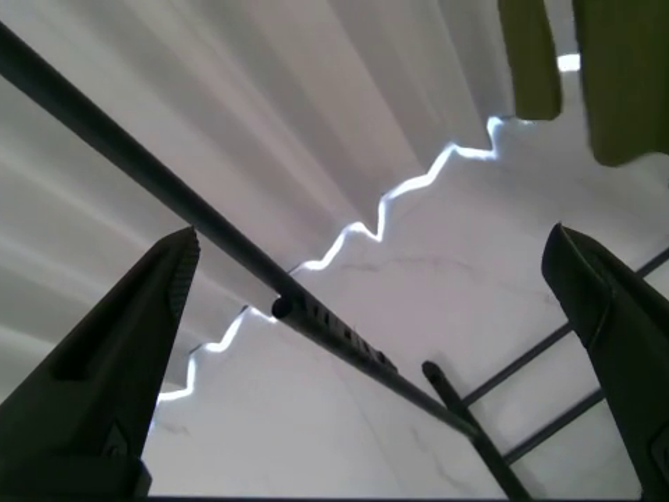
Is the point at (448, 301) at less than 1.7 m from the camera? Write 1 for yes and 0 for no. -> 1
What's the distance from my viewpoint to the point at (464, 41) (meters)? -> The point at (464, 41) sits 1.15 m from the camera.
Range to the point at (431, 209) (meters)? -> The photo places the point at (431, 209) at a depth of 1.35 m.
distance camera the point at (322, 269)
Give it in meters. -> The photo places the point at (322, 269) at a depth of 1.44 m.
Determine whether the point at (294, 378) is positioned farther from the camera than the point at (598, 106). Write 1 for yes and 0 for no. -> 1
